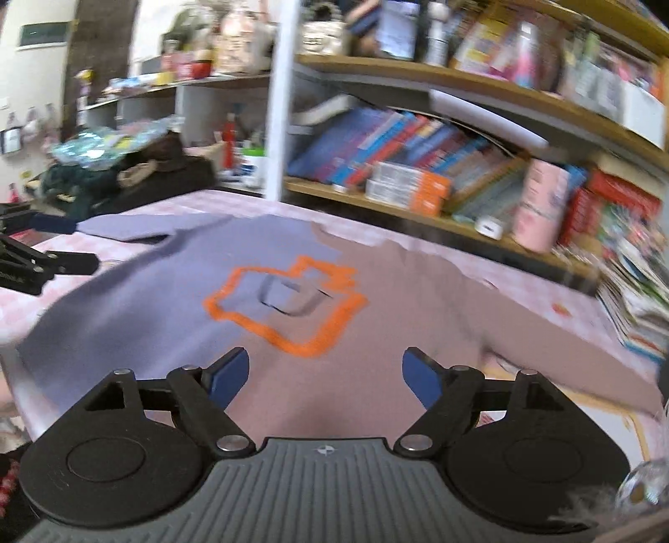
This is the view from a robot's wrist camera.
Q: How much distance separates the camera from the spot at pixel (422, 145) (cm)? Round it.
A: Its depth is about 59 centimetres.
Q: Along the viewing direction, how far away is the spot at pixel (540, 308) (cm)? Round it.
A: Depth: 38 centimetres.
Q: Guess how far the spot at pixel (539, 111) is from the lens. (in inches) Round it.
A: Close to 18 inches.
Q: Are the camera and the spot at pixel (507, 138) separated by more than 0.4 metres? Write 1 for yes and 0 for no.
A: 1
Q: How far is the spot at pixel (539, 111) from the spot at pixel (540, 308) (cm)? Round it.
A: Best guess: 42 centimetres.
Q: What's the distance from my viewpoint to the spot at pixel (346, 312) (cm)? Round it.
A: That's 31 centimetres.
